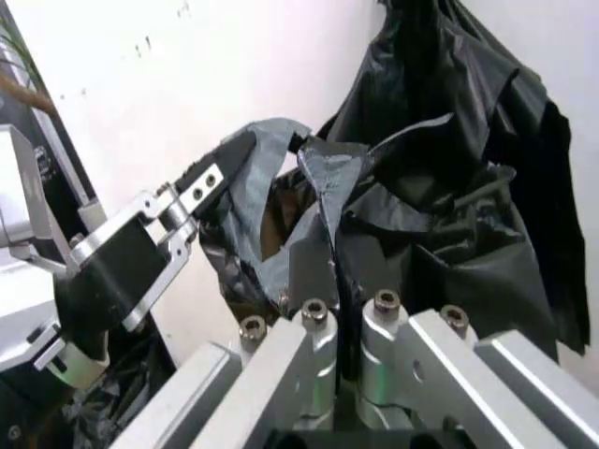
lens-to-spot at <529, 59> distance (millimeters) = 341
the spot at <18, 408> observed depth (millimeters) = 136
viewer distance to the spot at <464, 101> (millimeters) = 301
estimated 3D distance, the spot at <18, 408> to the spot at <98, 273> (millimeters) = 58
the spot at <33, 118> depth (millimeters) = 1205
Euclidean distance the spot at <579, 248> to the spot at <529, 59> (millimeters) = 165
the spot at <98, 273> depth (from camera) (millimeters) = 138
